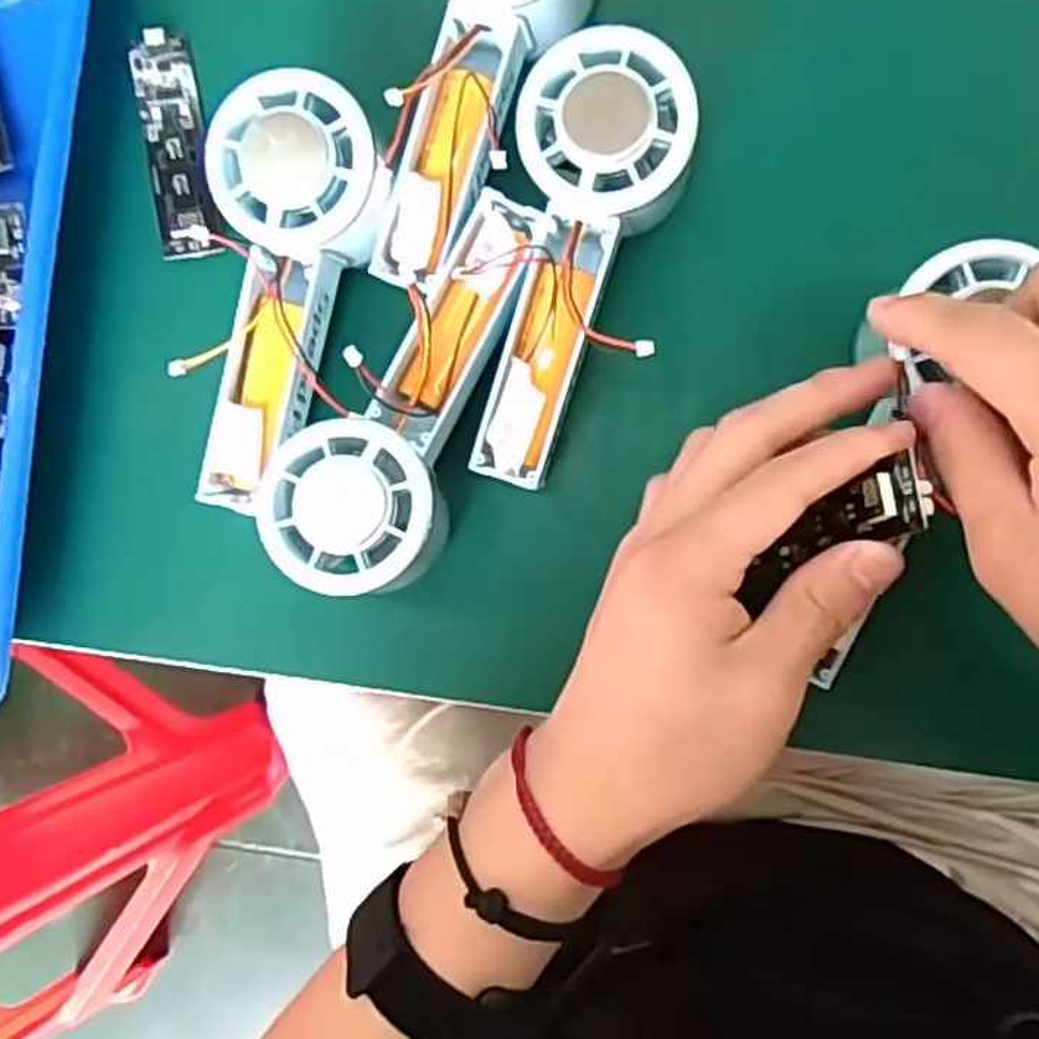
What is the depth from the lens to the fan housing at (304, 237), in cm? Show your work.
Opposite edges: (256, 73), (248, 515)
Real size parallel to the image plane ≈ 16.3 cm
Size in pixels = √((256 − 248)² + (515 − 73)²) = 442 px
Focal length ≈ 930 px
Depth = focal length × real size ÷ size in pixels = 930 × 16.3 ÷ 442 = 34.3 cm
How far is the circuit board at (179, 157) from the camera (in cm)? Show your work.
Opposite edges: (155, 25), (197, 258)
Real size parallel to the image plane ≈ 9.5 cm
Size in pixels = √((197 − 155)² + (258 − 25)²) = 237 px
Depth = focal length × real size ÷ size in pixels = 930 × 9.5 ÷ 237 = 37.3 cm
